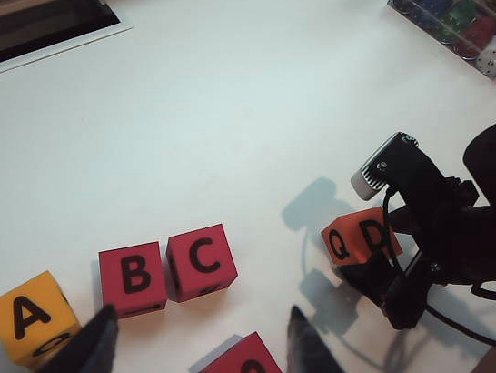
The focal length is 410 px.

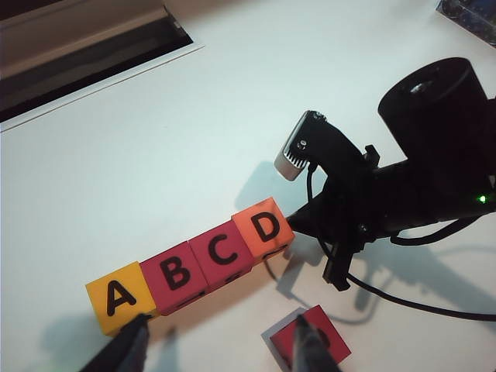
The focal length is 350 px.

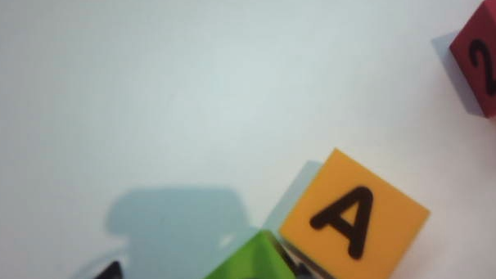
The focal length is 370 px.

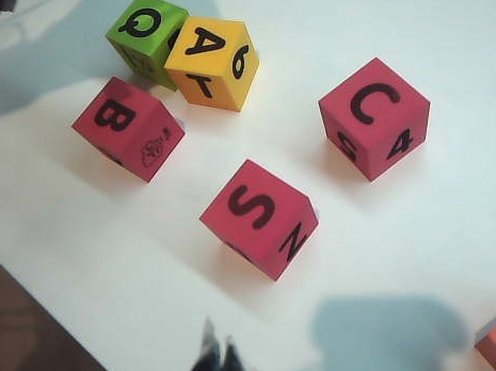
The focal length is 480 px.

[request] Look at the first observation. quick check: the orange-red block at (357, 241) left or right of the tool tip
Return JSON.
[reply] {"value": "right"}
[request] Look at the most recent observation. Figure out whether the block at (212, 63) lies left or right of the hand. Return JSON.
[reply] {"value": "left"}
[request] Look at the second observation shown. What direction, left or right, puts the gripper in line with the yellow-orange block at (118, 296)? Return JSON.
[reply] {"value": "left"}
